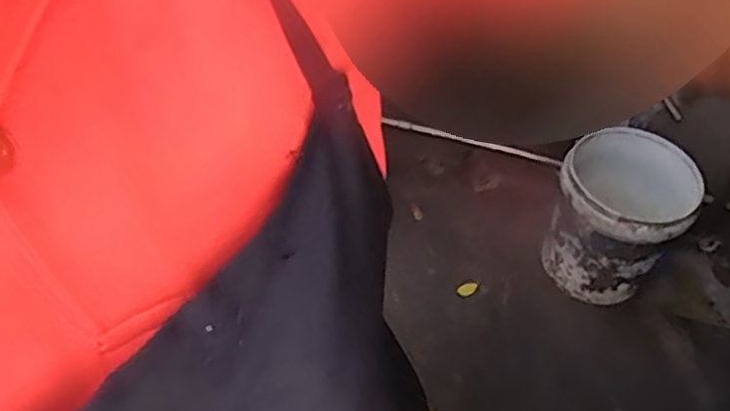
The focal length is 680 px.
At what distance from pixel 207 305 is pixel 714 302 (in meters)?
1.756

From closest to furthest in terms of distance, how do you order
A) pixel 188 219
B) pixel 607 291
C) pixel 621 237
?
pixel 188 219, pixel 621 237, pixel 607 291

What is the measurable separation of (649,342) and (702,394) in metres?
0.158

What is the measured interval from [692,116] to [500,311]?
636 millimetres

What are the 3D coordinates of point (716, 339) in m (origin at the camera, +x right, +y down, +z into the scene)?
(0.837, 0.318, 1.619)

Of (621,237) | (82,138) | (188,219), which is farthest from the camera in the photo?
(621,237)

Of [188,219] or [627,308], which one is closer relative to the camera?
[188,219]

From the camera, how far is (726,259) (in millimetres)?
1726

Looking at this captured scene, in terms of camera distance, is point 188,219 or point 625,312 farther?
point 625,312

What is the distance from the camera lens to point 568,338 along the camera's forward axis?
1630 mm

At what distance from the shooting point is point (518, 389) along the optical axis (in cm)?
155.5

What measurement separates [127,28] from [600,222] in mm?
1420

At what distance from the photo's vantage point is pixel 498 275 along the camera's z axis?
1727mm

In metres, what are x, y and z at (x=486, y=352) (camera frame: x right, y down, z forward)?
(0.287, 0.349, 1.608)

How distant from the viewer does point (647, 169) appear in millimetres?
1631

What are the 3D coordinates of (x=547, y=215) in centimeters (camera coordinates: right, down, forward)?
(47.9, 2.7, 178.1)

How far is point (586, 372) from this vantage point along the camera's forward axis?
5.167ft

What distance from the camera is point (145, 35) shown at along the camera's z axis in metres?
0.187

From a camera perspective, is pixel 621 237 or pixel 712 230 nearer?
pixel 621 237

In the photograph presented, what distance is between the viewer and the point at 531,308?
1685 mm

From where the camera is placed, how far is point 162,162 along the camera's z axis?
19.7 cm

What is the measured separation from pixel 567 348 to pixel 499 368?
175 millimetres
